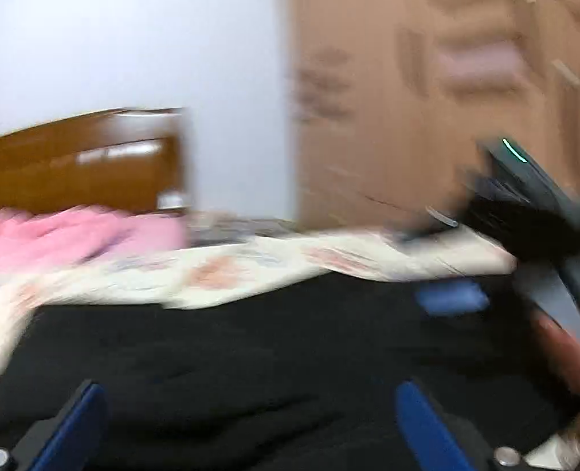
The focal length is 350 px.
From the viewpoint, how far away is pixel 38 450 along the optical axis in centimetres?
5.7

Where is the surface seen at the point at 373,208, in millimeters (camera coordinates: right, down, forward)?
(289, -96, 1194)

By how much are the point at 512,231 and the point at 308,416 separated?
182mm

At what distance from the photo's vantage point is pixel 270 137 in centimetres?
193.3

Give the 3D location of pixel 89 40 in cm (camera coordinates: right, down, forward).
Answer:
(-106.2, -114.2, 151.4)

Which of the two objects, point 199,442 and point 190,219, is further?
point 190,219

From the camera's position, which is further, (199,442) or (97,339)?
(97,339)

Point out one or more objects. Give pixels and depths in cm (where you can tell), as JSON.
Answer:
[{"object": "black pants", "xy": [255, 395]}, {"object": "wooden headboard", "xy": [66, 165], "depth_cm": 152.2}, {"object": "wooden wardrobe", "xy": [513, 68], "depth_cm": 55.1}]

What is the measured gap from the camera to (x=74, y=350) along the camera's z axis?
0.20m

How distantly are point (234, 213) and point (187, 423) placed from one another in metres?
1.84

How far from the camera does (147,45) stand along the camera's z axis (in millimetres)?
1623

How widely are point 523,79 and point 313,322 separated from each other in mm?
634

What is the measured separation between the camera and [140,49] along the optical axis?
63.62 inches

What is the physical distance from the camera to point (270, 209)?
2041 millimetres

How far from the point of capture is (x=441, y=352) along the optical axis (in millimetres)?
279

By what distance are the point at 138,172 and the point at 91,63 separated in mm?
731

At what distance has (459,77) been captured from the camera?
713 mm
